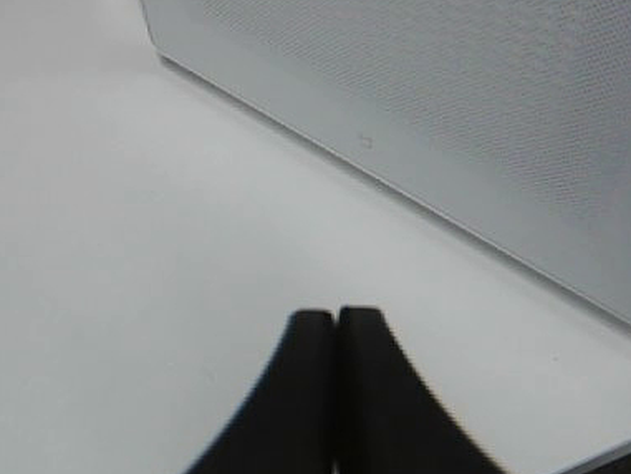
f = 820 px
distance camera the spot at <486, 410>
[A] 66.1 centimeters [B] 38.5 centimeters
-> B
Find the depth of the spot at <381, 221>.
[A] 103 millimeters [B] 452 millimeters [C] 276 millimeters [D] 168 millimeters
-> B
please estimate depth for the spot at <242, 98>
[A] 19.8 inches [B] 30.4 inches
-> A
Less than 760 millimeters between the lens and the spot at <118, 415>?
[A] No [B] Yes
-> B
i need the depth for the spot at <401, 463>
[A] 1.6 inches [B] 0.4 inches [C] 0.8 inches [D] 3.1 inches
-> D
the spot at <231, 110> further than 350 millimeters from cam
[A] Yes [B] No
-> A
